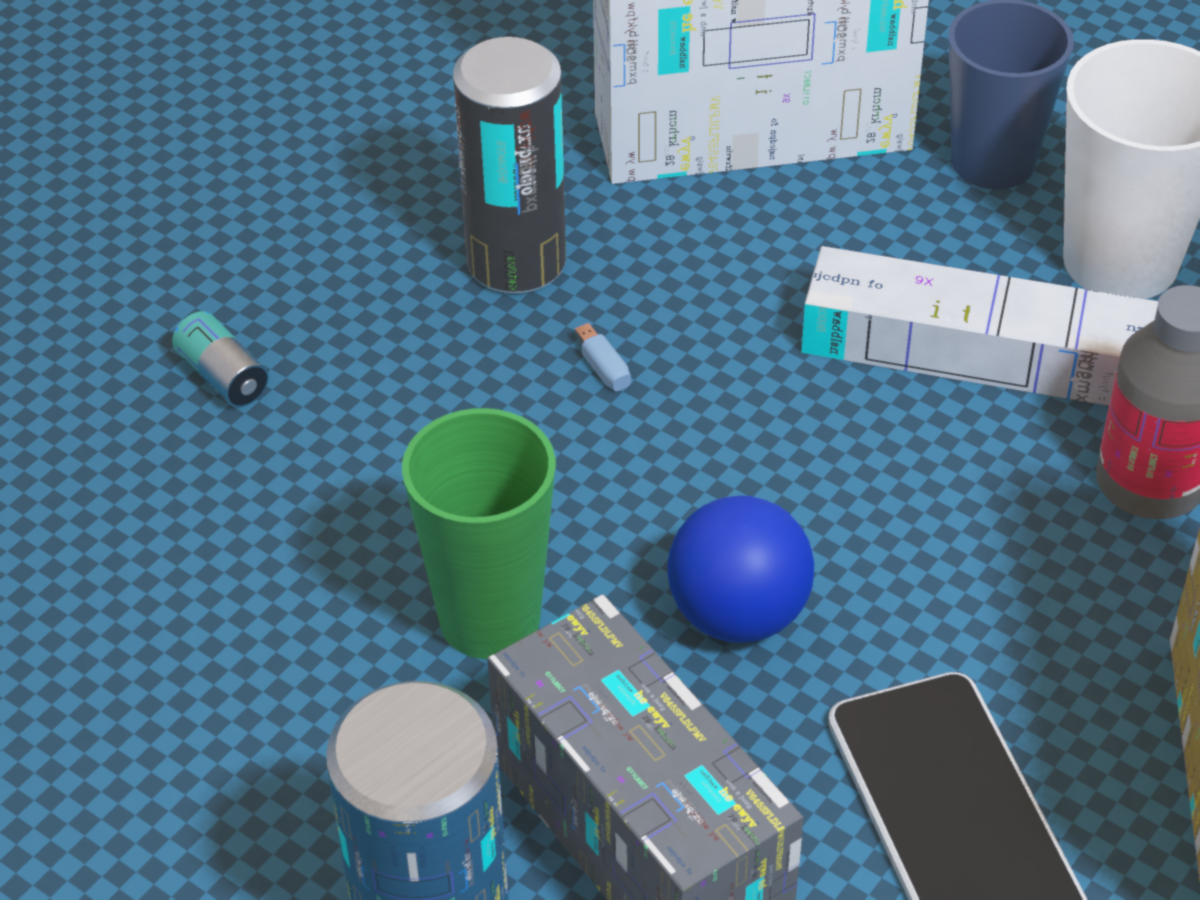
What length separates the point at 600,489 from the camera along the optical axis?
118.0cm

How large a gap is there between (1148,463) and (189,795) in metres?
0.47

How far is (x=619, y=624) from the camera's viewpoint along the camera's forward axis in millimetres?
1026

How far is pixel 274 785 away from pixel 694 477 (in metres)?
0.26

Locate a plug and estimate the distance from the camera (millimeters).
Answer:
[603,358], 1223 millimeters

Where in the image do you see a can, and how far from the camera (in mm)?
[418,796], 914 mm

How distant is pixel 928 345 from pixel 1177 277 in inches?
6.21

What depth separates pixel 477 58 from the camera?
1.19 meters

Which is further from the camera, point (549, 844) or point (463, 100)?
point (463, 100)

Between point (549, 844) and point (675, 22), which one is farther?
point (675, 22)

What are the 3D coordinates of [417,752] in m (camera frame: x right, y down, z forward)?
(-0.070, 0.116, 0.928)

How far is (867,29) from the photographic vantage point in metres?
1.28

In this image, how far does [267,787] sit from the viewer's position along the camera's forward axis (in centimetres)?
106.5

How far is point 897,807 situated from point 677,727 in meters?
0.12

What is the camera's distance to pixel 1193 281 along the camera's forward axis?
1.27 metres

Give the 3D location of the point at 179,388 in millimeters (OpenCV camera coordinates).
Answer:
(-214, -31, 1230)

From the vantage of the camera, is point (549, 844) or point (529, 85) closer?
point (549, 844)

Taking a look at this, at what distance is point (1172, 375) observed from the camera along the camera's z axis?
110.1 cm

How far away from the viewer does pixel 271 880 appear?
3.387ft
